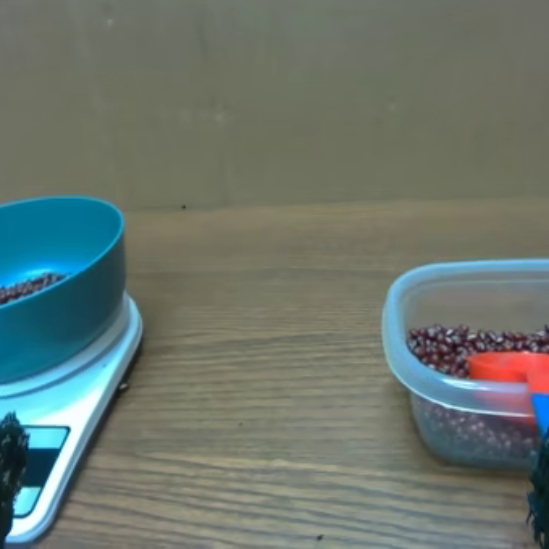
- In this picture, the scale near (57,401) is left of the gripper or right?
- Hmm, left.
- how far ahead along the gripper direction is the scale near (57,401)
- Close to 7.4 inches.
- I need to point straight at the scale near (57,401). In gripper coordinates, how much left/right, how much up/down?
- The gripper should go 5.7 inches left and 5.9 inches down.
